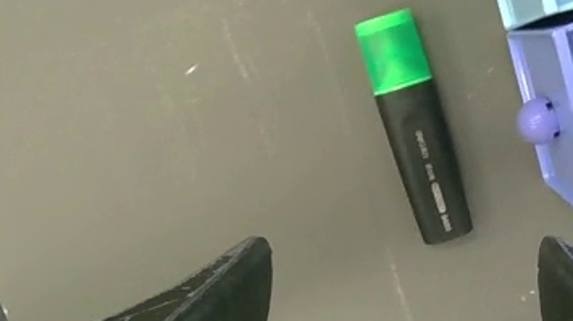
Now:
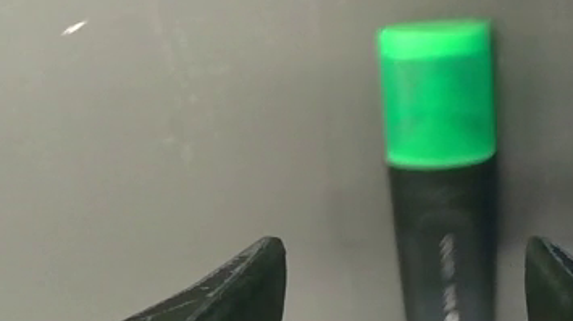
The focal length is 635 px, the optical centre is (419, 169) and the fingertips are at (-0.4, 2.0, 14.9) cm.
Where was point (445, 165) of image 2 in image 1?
[405, 86]
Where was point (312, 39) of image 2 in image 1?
[320, 45]
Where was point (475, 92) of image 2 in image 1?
[412, 44]
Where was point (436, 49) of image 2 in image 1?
[386, 24]
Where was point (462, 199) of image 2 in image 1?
[420, 103]
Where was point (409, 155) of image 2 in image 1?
[385, 86]
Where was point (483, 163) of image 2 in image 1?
[426, 81]
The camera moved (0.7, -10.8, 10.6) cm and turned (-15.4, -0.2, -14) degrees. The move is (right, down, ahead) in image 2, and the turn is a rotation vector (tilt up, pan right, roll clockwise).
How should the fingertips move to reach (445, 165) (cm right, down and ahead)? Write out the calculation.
Same point in image 1: (405, 86)
Lens distortion: small
Corrected for the turn = (405, 86) rotated by (15.4, 0.2, 14) degrees = (450, -97)
Shift in y = -97 - 165 = -262 px
Pixels from centre = -97 - 169 = -266 px
Depth = (focal length * move down - pixels from centre * move ahead) / shift = (635 * (-10.8) - (-266) * 10.6) / (-262) = (-6858 - (-2819.6)) / (-262) = -4038.4 / (-262) = 15.4 cm
Right of the camera = (x - centre x) * depth / focal length = (445 - 419) * 15.4 / 635 = 0.6 cm
Down from the camera = (y - centre y) * depth / focal length = (165 - 169) * 15.4 / 635 = -0.1 cm
Offset = (right, down, depth) - fingertips = (0.6, -0.1, 15.4) - (-0.4, 2.0, 14.9) = (1.0, -2.1, 0.5) cm
Between the fingers? no
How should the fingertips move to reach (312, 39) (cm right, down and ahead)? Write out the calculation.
Same point in image 1: (320, 45)
Lens distortion: small
Corrected for the turn = (320, 45) rotated by (15.4, 0.2, 14) degrees = (371, -168)
Shift in y = -168 - 39 = -207 px
Pixels from centre = -168 - 169 = -337 px
Depth = (focal length * move down - pixels from centre * move ahead) / shift = (635 * (-10.8) - (-337) * 10.6) / (-207) = (-6858 - (-3572.2)) / (-207) = -3285.8 / (-207) = 15.9 cm
Right of the camera = (x - centre x) * depth / focal length = (312 - 419) * 15.9 / 635 = -2.7 cm
Down from the camera = (y - centre y) * depth / focal length = (39 - 169) * 15.9 / 635 = -3.3 cm
Offset = (right, down, depth) - fingertips = (-2.7, -3.3, 15.9) - (-0.4, 2.0, 14.9) = (-2.3, -5.3, 1.0) cm
Between the fingers? no
